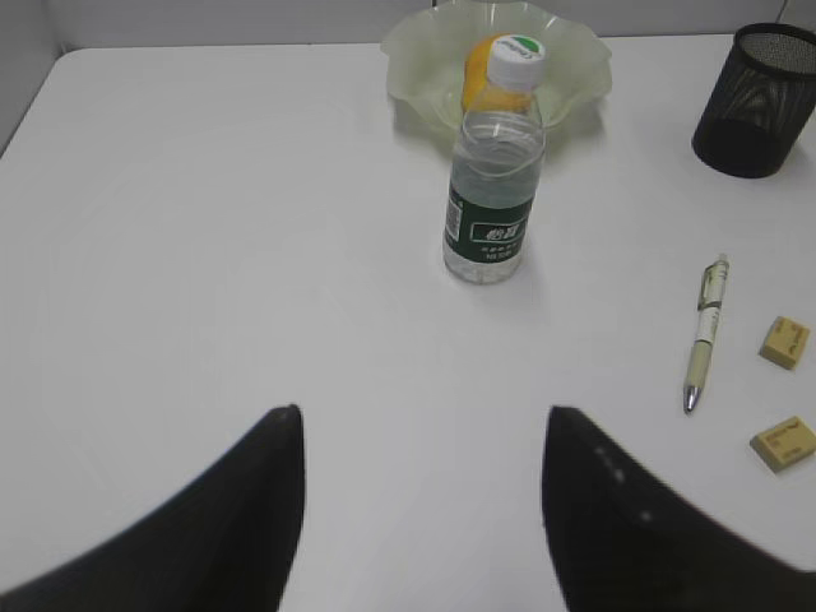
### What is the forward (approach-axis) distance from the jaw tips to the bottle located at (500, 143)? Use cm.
The bottle located at (500, 143): 27.4 centimeters.

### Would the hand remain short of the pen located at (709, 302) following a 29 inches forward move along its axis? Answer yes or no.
no

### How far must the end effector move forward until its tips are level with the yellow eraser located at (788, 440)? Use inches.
8.2 inches more.

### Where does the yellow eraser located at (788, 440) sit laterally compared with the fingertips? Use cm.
My estimate is 21.4 centimeters to the right.

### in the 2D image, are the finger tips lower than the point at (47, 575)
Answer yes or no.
No.

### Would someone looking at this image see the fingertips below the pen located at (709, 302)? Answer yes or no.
Yes.

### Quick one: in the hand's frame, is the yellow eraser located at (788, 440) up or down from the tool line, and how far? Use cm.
It's 13.9 centimeters down in the gripper's frame.

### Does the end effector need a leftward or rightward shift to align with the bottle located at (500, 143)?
Right!

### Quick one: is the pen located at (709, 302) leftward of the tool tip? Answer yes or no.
no

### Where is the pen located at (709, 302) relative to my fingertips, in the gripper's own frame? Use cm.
It's 20.0 centimeters to the right, 9.1 centimeters down and 29.9 centimeters forward.

